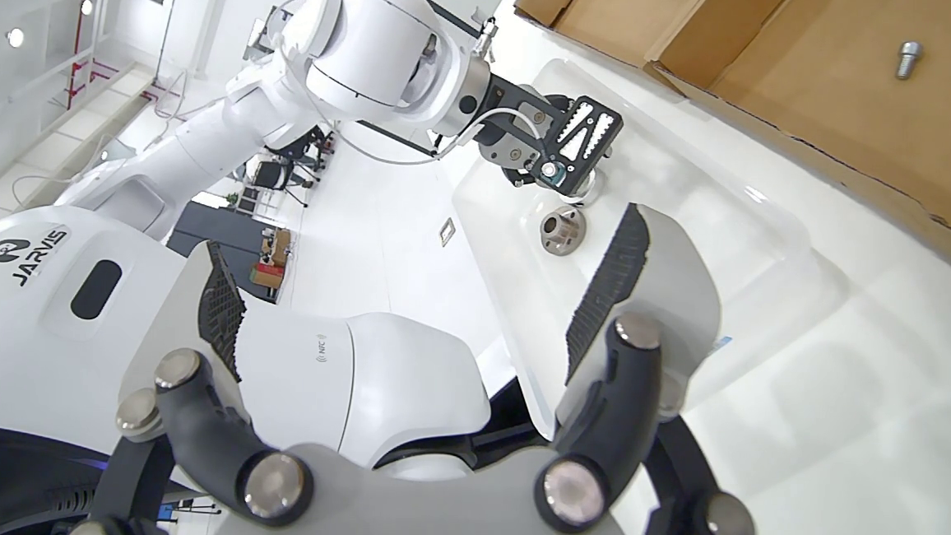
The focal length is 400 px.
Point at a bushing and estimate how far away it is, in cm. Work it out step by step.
Pixel: (562, 229)
Endpoints: (563, 207), (563, 255)
Size in the image = 255 − 207 = 48 px
Real size ≈ 5.3 cm
Depth = focal length × real size ÷ size in the image = 400 × 5.3 ÷ 48 = 44.2 cm
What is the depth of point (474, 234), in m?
0.42
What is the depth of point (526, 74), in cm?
62.7
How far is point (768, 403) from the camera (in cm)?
23.5
